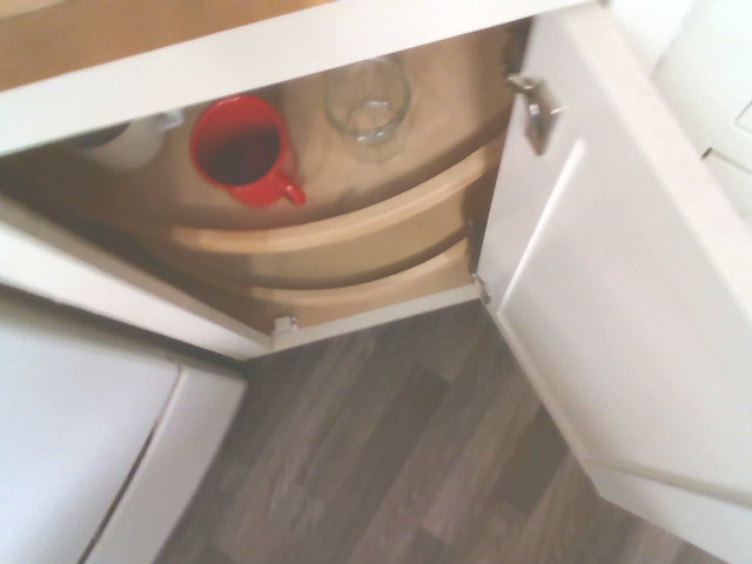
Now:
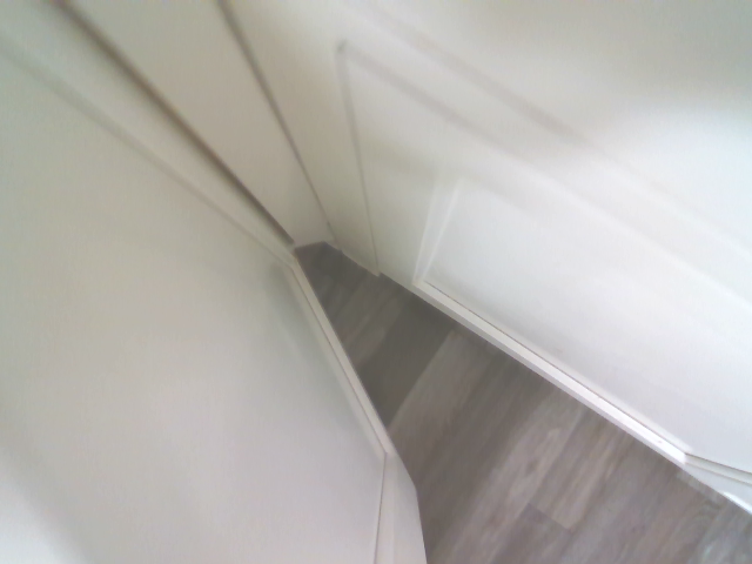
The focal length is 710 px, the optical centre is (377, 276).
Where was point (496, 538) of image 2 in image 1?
[670, 536]
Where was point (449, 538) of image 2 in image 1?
[629, 536]
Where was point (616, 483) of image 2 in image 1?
out of view
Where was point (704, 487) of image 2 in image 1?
out of view
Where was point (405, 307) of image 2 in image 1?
hidden
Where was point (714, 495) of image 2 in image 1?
out of view
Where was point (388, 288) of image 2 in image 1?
hidden
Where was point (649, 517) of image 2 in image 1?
out of view
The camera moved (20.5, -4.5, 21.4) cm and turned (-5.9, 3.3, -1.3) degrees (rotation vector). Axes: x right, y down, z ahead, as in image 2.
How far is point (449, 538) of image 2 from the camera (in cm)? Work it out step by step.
In image 1: (629, 536)
Lens distortion: small
Without the rotation = (629, 536) rotated by (5.9, -3.3, 1.3) degrees = (572, 457)
Shift in x = 572 - 449 = 123 px
Pixels from centre = 572 - 377 = 195 px
Depth = (focal length · move right - pixels from centre · move ahead) / shift = (710 · 20.5 - 195 · 21.4) / 123 = (14555 - 4173) / 123 = 10382 / 123 = 84.4 cm
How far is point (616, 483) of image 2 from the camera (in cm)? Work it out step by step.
In image 1: out of view, so can't triangulate
Depth ≈ 86.4 cm
